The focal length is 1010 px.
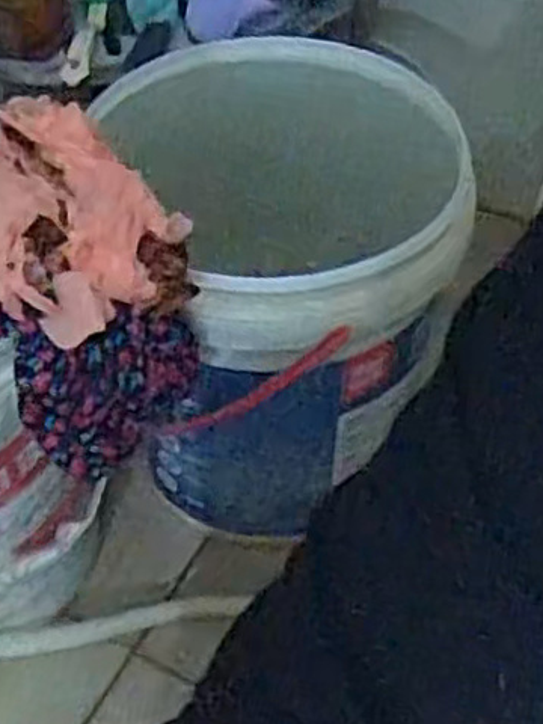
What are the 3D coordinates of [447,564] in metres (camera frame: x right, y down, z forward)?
(0.044, 0.051, 0.261)

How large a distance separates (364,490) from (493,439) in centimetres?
3.5

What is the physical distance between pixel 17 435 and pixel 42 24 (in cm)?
42.9

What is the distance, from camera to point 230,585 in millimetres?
909

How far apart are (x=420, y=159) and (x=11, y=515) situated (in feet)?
1.457

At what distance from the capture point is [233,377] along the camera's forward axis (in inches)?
28.89

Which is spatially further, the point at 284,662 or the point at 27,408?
the point at 27,408

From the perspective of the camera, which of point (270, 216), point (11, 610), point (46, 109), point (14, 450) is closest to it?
point (46, 109)

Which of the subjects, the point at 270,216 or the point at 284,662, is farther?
the point at 270,216

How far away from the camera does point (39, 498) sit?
2.437 ft

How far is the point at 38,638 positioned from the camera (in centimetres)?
83.5

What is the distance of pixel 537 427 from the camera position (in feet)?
0.821

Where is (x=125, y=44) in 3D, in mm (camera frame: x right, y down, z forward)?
(-138, -301, 944)

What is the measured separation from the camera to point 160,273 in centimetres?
59.0

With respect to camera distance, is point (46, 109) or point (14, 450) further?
point (14, 450)

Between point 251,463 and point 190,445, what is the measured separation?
5.3cm

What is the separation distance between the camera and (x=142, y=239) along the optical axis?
1.922 ft

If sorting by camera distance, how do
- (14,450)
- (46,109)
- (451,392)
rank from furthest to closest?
1. (14,450)
2. (46,109)
3. (451,392)

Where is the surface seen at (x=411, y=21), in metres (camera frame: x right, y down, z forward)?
(0.138, -0.338, 1.011)

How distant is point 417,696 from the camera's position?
0.261 m

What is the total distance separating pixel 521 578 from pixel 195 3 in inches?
32.68

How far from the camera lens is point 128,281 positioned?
58.4cm

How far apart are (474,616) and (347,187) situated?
0.676 meters
